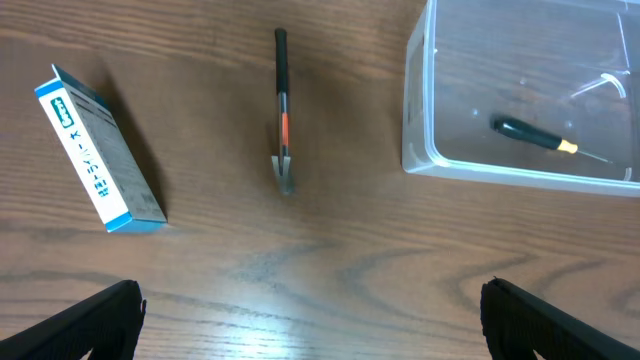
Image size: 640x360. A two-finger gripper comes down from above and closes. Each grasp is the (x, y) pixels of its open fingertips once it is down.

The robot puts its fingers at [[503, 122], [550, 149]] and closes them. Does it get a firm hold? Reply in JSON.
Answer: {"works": false, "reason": "too_narrow"}

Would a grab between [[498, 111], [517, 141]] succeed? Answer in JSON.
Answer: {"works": false, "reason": "slips"}

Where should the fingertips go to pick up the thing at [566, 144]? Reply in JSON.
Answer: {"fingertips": [[529, 153], [538, 124]]}

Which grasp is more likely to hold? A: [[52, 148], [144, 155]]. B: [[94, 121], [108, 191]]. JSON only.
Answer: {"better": "A", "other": "too_narrow"}

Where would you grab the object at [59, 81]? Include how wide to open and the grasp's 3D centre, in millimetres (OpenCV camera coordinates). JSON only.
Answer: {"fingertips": [[70, 170], [131, 143]], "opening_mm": 55, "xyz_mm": [-194, -21, 282]}

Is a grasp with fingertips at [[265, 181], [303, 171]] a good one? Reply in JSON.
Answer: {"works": true}

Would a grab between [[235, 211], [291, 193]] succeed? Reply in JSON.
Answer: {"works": false, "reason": "slips"}

